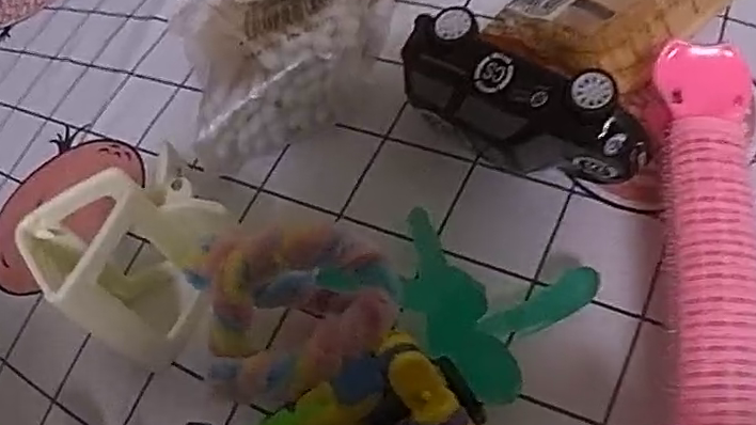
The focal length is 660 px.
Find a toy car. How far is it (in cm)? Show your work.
Location: (523, 113)
Endpoints: (498, 161), (543, 64)
Size in pixels = sqrt((543 - 498)^2 + (161 - 64)^2) = 107 px
Physical size ≈ 2.7 cm
Depth = focal length * physical size / size in pixels = 660 * 2.7 / 107 = 16.7 cm
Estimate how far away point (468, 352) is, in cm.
14.5
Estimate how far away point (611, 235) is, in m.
0.168
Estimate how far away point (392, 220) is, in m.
0.181
